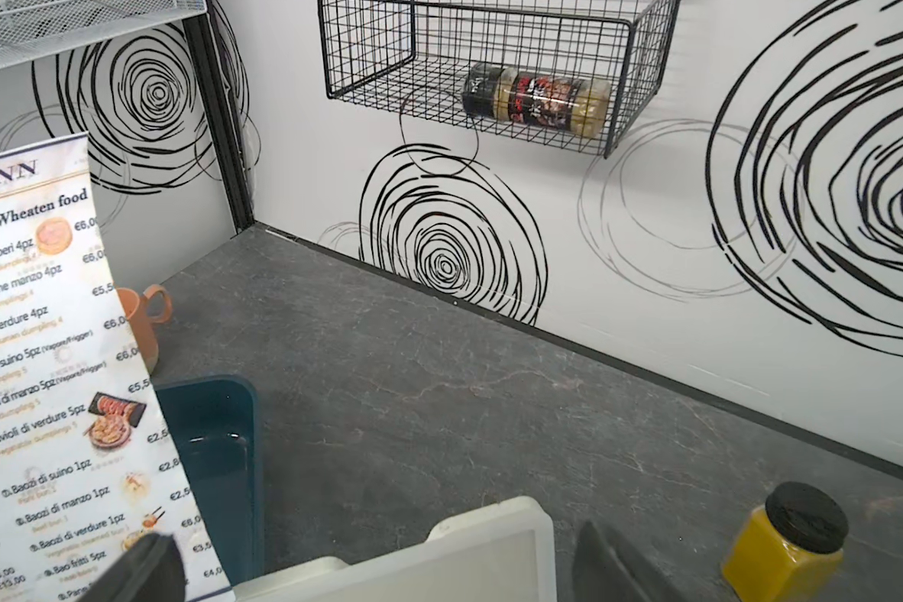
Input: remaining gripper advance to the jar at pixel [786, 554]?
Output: 17.2 cm
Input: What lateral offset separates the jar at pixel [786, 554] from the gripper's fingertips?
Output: right: 28.2 cm
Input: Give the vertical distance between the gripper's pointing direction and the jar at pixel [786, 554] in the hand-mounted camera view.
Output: down: 24.0 cm
